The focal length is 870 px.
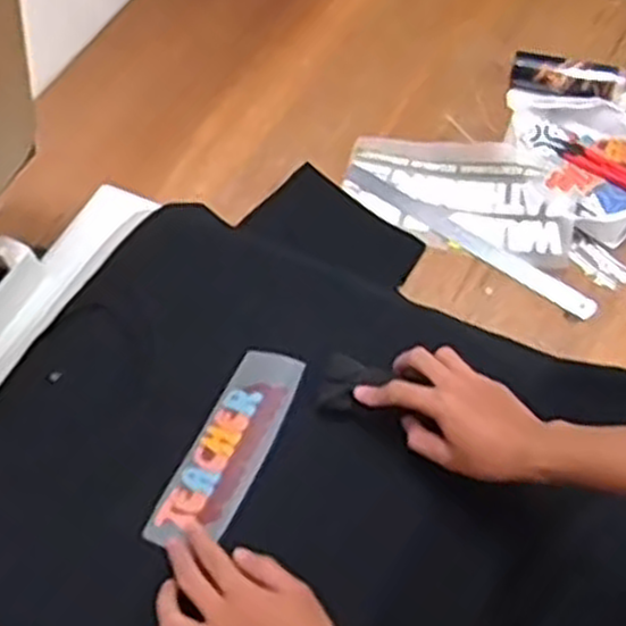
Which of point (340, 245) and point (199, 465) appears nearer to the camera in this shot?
point (199, 465)

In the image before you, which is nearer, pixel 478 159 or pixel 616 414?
pixel 616 414

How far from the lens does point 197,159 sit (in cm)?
105.9

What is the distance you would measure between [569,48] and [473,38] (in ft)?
0.426

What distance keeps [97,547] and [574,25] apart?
873 millimetres

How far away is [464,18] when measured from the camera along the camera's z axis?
1154mm

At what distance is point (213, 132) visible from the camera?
1.076 metres

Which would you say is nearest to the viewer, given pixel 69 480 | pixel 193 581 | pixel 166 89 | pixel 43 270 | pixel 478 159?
pixel 193 581

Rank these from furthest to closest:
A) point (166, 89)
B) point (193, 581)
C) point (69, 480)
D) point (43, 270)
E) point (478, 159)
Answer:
point (166, 89), point (478, 159), point (43, 270), point (69, 480), point (193, 581)

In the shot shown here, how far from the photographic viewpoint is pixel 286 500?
0.764 meters

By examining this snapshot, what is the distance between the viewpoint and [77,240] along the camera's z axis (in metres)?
0.886

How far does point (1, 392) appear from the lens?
0.794 m

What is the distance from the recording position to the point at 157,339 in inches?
31.96

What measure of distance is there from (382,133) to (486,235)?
8.08 inches

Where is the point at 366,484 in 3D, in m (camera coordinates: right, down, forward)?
(0.048, 0.149, 0.767)

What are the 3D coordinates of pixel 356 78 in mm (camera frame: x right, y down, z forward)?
(57, -304, 1109)

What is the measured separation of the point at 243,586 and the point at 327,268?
1.055ft

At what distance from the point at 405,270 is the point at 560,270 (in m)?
0.173

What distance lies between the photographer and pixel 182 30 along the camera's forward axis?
46.26 inches

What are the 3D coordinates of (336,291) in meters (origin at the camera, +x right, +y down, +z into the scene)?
(0.024, -0.021, 0.832)

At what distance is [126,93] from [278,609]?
28.53 inches

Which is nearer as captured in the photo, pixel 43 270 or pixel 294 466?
pixel 294 466

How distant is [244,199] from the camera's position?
3.371ft
